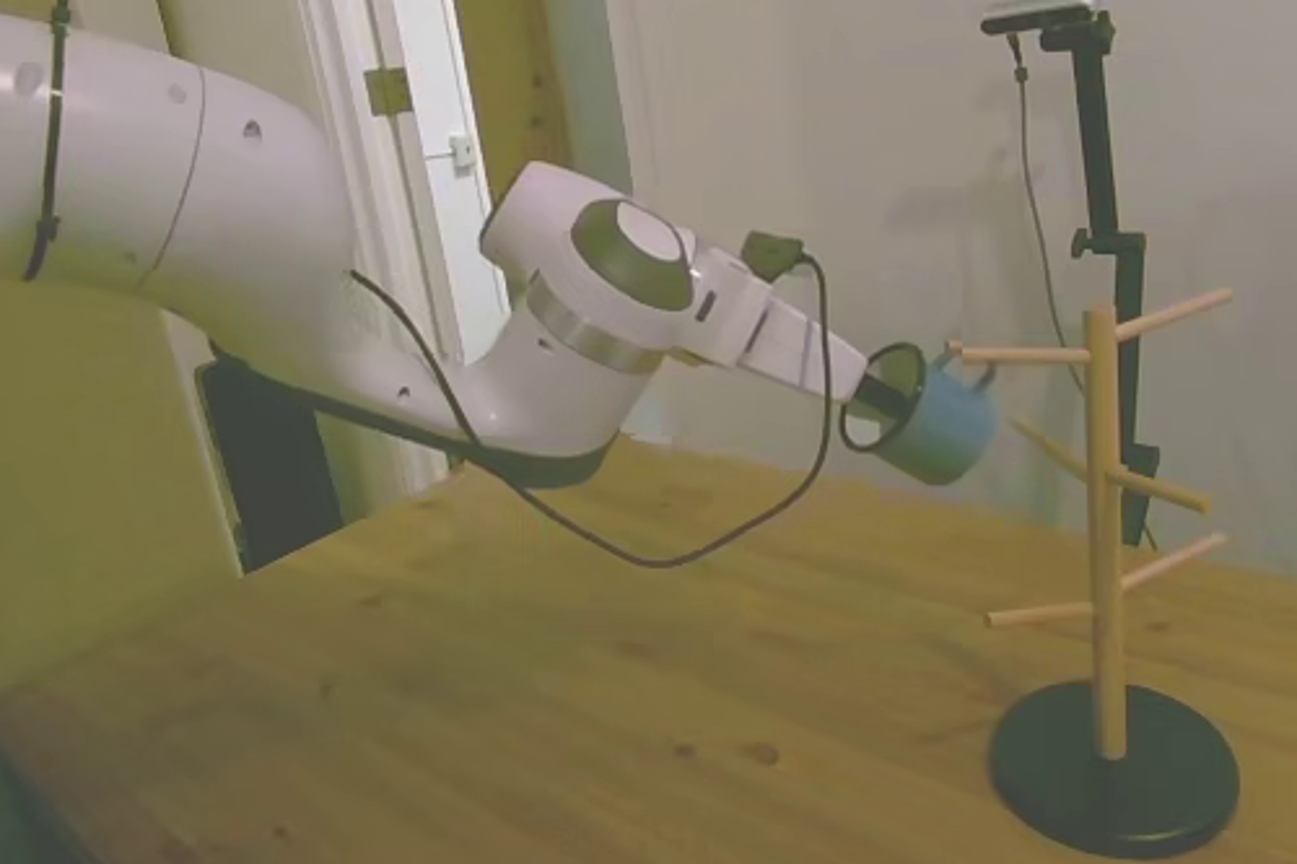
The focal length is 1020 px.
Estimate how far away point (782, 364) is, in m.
0.664
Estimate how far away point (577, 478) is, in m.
0.644
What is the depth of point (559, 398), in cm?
60.7
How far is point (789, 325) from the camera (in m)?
0.664
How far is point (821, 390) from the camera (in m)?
0.670
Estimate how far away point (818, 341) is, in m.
0.666
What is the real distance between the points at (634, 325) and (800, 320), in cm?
12.6
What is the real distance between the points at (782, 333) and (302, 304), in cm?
29.8
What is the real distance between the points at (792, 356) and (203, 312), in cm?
34.6
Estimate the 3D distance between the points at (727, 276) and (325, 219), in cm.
28.0
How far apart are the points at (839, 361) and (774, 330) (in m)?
0.048
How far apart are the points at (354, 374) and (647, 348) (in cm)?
16.4
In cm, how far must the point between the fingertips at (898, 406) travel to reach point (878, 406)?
2.7
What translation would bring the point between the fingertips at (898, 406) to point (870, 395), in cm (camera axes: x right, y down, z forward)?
-2.6, -1.0, -2.5
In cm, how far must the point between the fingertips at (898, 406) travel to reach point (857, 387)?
5.2
